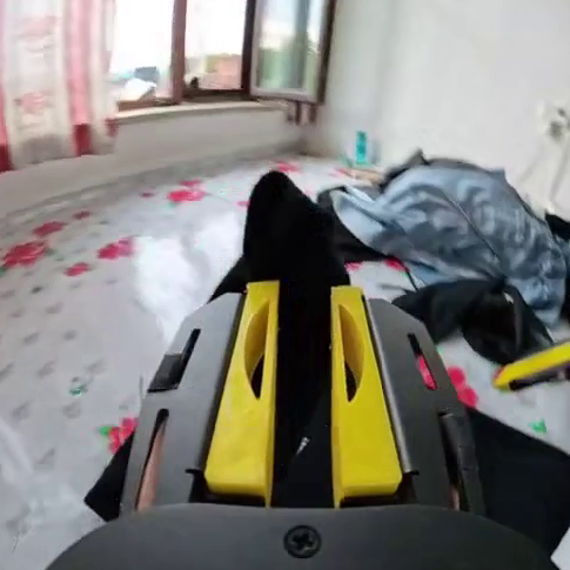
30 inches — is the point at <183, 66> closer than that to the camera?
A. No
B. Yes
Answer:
A
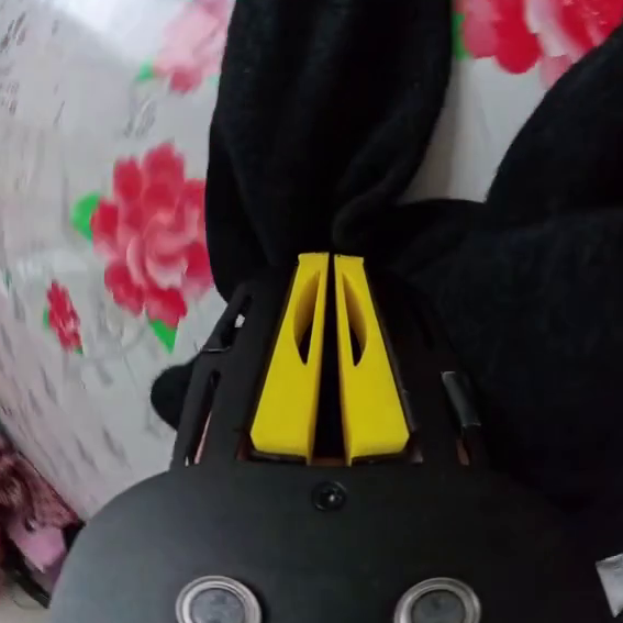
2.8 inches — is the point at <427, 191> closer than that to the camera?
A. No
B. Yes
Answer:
A
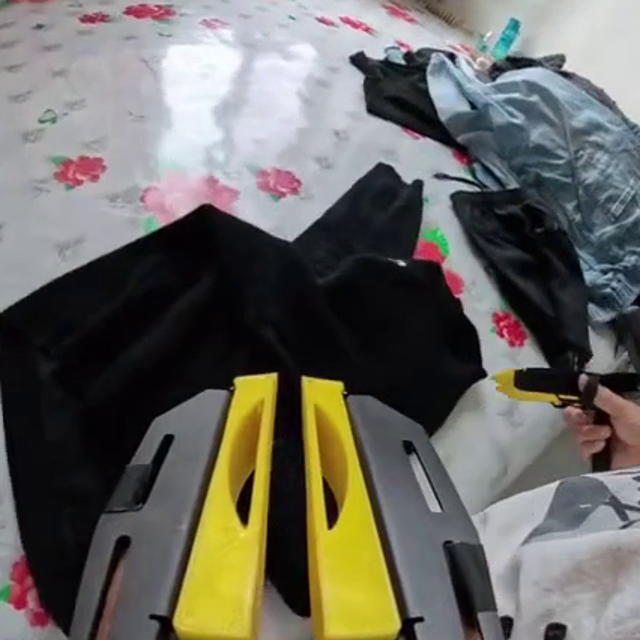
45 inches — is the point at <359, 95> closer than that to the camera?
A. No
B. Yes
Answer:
B
